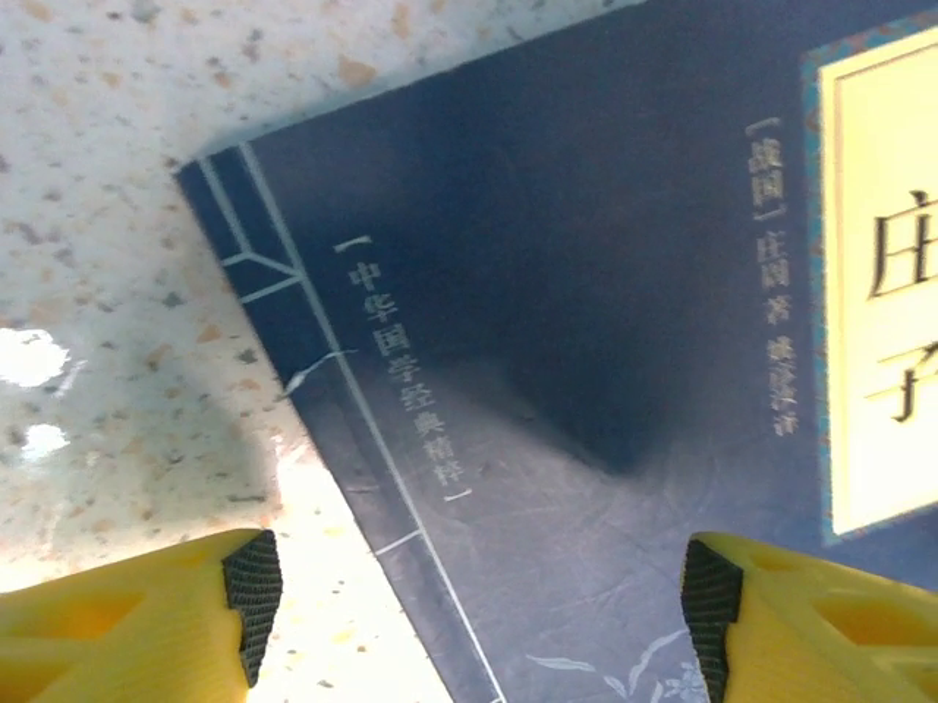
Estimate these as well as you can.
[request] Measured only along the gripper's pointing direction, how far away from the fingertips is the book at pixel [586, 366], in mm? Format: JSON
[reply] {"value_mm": 19}
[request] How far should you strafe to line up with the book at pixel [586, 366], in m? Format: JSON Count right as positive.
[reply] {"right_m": 0.019}
